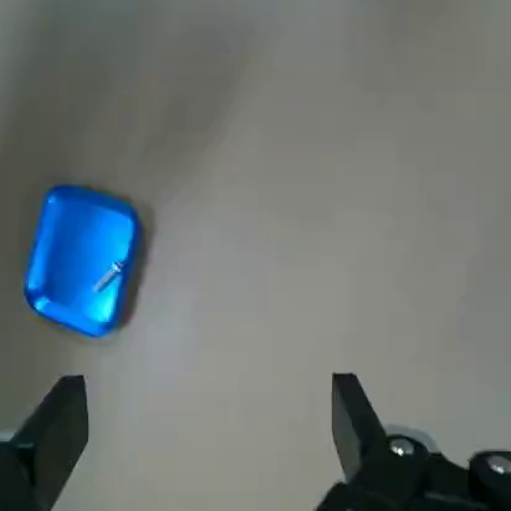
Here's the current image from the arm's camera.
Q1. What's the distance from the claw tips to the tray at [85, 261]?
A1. 9.8 inches

